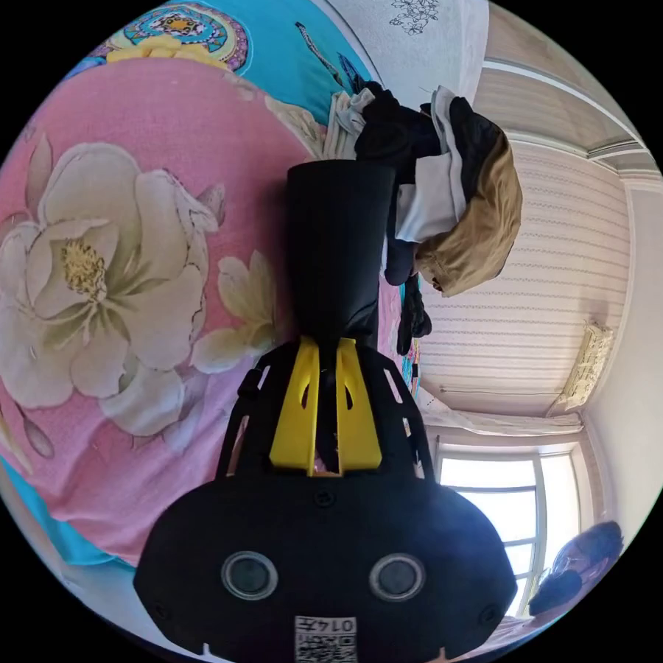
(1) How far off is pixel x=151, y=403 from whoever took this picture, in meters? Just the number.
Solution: 0.070
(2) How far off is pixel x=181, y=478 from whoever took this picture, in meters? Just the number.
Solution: 0.081
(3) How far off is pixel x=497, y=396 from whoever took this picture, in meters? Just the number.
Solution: 1.809
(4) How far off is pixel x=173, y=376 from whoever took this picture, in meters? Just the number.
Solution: 0.080
